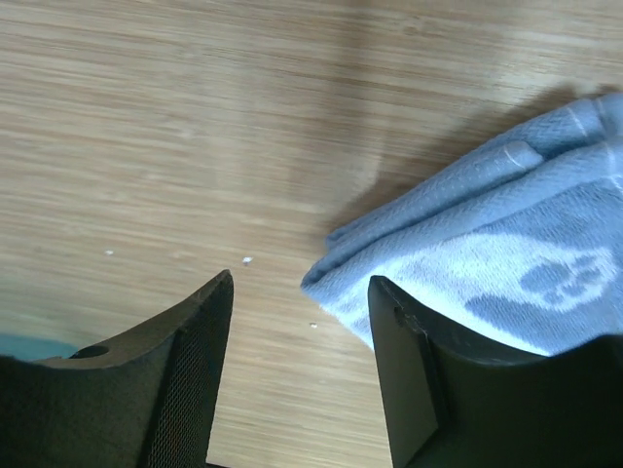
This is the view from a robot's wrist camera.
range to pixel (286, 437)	33.3 centimetres.
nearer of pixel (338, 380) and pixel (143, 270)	Pixel (143, 270).
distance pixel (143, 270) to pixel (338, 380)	14.7 centimetres.
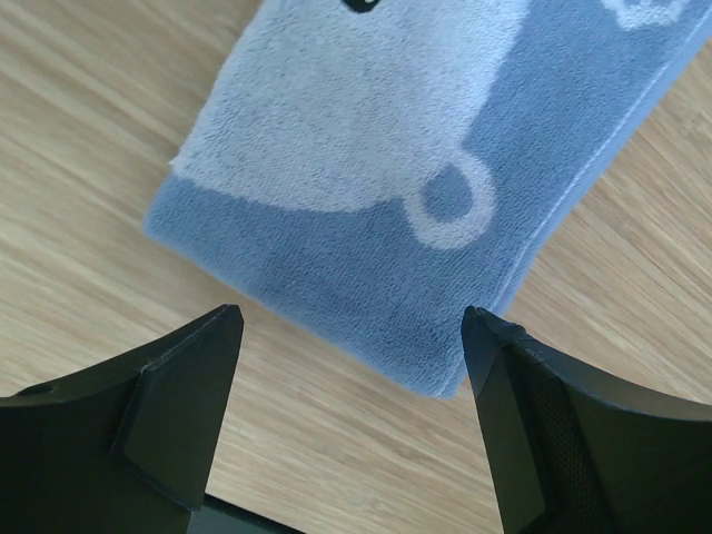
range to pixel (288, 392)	18.8 centimetres.
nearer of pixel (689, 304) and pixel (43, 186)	Pixel (43, 186).
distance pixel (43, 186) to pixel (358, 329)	12.1 centimetres.
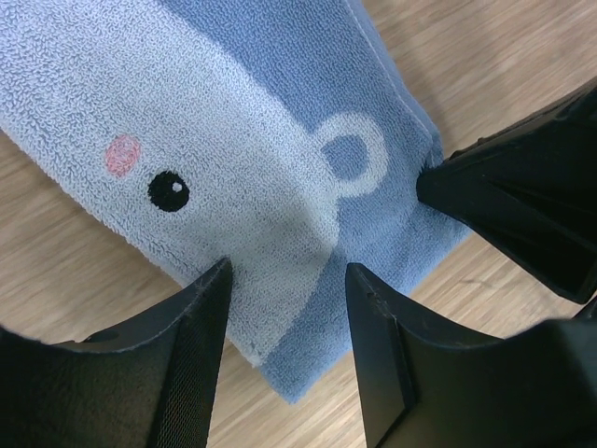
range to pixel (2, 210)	12.5 centimetres.
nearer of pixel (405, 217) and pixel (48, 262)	Pixel (48, 262).
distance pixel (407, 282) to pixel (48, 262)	15.1 centimetres.
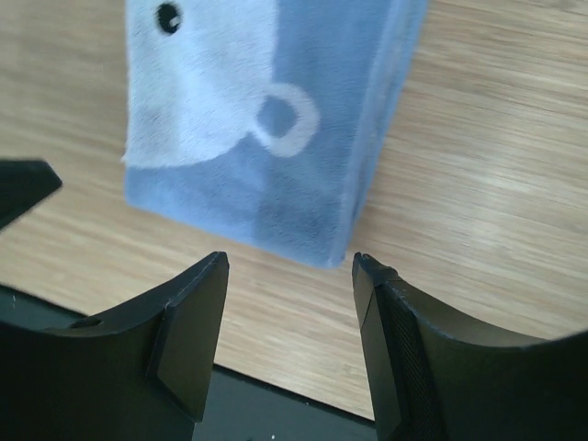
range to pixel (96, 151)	22.2 centimetres.
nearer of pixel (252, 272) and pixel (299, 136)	Pixel (299, 136).
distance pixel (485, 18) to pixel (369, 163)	8.2 centimetres.
